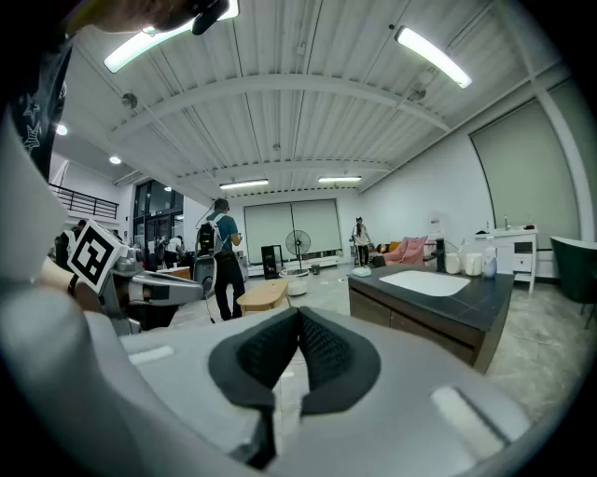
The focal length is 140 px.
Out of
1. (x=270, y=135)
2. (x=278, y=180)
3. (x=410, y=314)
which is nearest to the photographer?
(x=410, y=314)

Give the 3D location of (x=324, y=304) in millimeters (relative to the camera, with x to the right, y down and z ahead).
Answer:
(393, 1055, 2159)

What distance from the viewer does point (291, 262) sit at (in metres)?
4.863

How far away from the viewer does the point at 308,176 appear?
395.4 cm

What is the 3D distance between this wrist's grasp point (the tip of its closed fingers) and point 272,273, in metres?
4.483

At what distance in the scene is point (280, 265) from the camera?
4635 mm

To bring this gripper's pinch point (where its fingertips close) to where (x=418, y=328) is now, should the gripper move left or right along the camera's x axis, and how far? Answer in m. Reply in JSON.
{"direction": "right", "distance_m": 0.421}

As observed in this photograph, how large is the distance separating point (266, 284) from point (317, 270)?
2.624 meters

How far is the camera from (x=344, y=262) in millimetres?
5242

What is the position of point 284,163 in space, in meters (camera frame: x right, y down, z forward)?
(-0.367, -1.755, 2.988)

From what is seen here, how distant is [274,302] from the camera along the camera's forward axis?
1.402 metres

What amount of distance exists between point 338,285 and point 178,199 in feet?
22.368

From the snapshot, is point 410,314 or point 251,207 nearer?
point 410,314

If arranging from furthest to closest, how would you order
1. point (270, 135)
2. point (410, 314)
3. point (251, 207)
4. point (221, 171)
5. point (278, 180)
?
1. point (251, 207)
2. point (278, 180)
3. point (221, 171)
4. point (270, 135)
5. point (410, 314)

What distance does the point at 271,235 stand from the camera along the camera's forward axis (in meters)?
5.017

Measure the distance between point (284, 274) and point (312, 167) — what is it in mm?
2486

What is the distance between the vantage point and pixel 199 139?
5.737 ft

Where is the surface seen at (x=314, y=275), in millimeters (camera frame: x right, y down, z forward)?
(455, 1100, 4236)

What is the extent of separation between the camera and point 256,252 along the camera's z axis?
4.957 m

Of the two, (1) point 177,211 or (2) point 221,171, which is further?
(1) point 177,211

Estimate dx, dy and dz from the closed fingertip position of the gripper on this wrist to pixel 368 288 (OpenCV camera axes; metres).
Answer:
(0.371, 0.205, 0.571)

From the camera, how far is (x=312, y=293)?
269.1cm

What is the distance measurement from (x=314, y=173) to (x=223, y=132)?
2.624 metres

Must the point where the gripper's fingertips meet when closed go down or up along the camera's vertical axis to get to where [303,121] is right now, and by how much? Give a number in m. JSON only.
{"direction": "up", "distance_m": 1.939}

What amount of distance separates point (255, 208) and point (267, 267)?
222.7 centimetres

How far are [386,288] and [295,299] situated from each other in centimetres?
216.4
